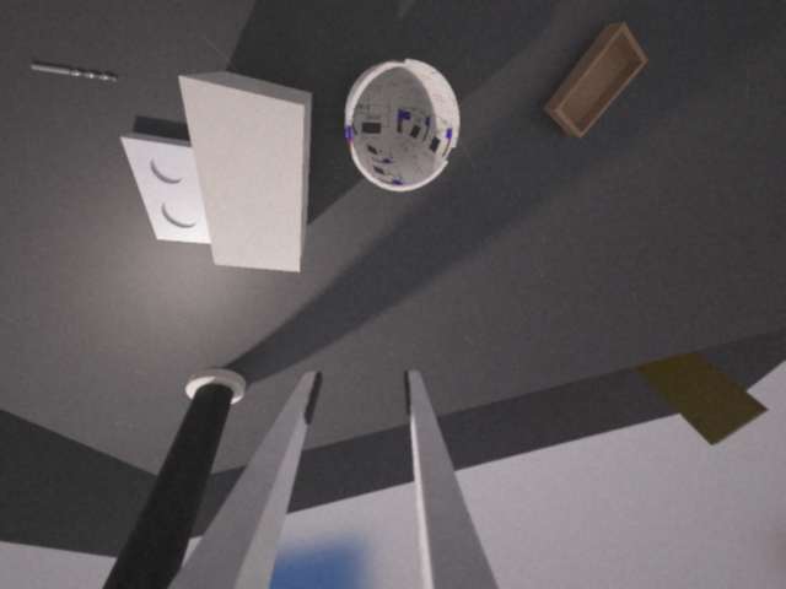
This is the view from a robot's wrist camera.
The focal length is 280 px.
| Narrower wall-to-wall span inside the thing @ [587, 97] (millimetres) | 43 mm |
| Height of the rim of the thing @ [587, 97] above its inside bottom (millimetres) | 17 mm |
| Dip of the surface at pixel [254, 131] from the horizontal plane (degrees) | 0° |
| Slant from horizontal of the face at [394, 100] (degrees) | 0° |
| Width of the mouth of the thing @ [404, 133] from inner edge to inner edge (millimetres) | 78 mm |
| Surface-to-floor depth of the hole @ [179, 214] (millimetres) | 4 mm |
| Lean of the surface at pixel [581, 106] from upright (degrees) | 89° |
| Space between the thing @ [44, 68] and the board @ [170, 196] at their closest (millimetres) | 40 mm |
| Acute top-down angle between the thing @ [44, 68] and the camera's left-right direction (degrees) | 8° |
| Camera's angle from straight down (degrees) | 41° |
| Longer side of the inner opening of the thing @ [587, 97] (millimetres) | 72 mm |
